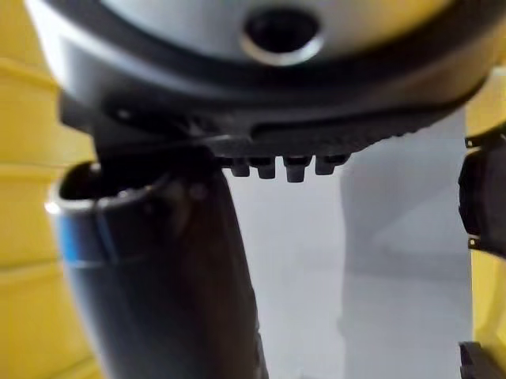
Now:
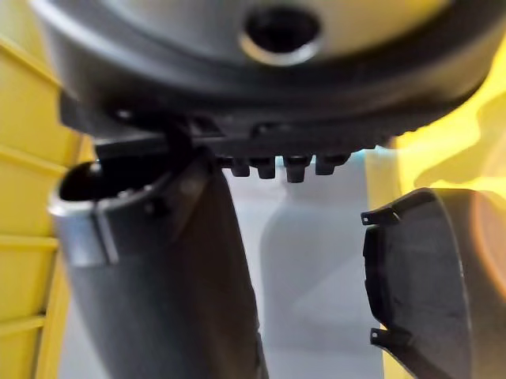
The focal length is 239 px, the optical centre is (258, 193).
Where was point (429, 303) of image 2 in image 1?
out of view
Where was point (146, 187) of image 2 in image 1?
on the gripper
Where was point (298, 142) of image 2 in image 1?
on the gripper
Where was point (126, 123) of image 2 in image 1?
on the gripper
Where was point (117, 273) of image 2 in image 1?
on the gripper
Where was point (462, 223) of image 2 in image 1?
out of view
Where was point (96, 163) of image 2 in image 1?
on the gripper
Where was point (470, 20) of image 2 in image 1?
on the gripper
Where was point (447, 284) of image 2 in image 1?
out of view
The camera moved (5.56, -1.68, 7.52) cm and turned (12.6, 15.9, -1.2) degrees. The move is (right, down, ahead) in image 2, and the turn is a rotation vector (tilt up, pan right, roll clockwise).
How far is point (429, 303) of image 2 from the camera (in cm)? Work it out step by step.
In image 1: out of view, so can't triangulate
Estimated depth ≈ 15.9 cm
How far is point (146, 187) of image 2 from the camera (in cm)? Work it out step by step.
In image 1: it moves with the camera, so can't triangulate
Estimated depth ≈ 4.4 cm
